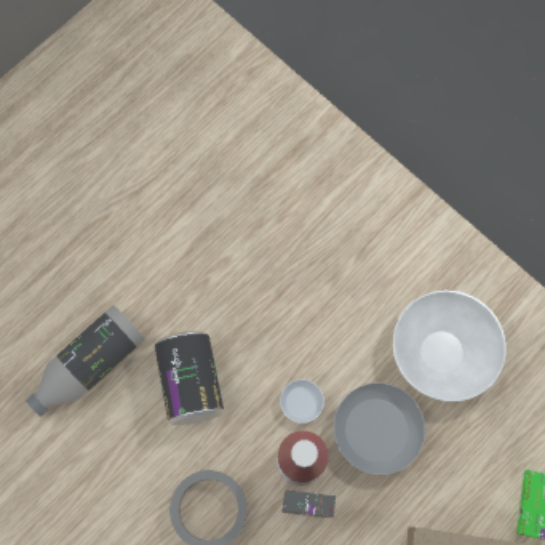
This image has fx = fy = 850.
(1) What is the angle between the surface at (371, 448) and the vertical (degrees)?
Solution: 90°
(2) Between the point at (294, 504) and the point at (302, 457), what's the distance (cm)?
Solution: 5 cm
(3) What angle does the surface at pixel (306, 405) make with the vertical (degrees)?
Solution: 89°
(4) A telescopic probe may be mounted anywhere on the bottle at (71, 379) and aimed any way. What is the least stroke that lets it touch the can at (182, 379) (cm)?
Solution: 2 cm
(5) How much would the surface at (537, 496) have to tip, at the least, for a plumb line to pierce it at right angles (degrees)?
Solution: 0°
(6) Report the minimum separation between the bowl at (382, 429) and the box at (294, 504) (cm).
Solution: 5 cm
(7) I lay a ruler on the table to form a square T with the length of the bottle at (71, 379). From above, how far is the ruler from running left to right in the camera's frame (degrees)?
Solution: 45°
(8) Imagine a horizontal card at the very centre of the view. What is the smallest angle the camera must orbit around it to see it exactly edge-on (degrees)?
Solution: 73°
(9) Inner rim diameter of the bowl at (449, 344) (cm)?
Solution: 14 cm
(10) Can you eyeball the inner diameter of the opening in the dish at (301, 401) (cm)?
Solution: 6 cm
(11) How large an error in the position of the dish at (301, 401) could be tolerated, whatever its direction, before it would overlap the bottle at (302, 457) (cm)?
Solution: 2 cm
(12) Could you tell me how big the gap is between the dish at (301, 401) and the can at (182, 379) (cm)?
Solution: 8 cm
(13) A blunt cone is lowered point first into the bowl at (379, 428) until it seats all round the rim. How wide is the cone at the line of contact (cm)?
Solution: 12 cm
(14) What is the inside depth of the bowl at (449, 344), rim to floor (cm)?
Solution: 5 cm
